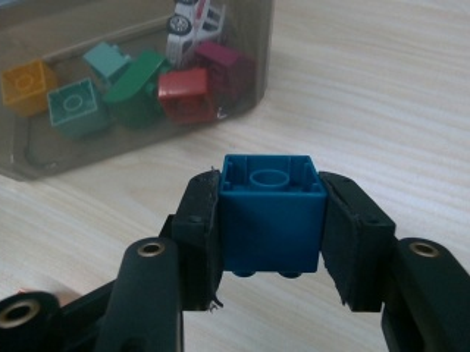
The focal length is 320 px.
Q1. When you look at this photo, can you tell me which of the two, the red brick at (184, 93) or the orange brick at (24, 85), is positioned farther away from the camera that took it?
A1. The red brick

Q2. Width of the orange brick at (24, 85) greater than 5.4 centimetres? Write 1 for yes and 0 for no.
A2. 0

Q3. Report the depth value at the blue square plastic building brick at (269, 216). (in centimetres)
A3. 8.6 centimetres

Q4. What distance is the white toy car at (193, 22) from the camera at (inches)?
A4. 5.8 inches

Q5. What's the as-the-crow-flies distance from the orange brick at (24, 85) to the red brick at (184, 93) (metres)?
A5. 0.080 metres

